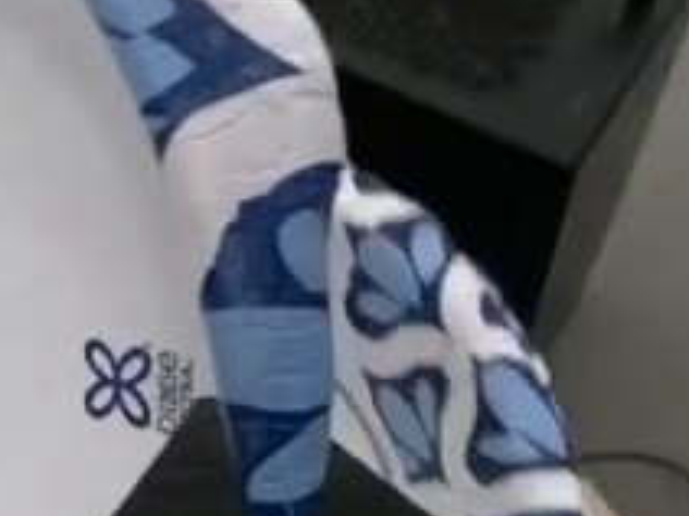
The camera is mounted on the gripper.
What's the depth to the point at (266, 181)? Roughly is fine. -> Around 0.09 meters
Can you see whether the point at (579, 47) or the point at (122, 302) is farther from the camera? -> The point at (579, 47)
If I'm looking through this camera, how far away is the point at (102, 207)? Roughly is fine. -> Around 0.15 meters
Find how much deeper the point at (573, 177) is than the point at (119, 230) in this image. Roughly is fine. -> Around 0.66 meters
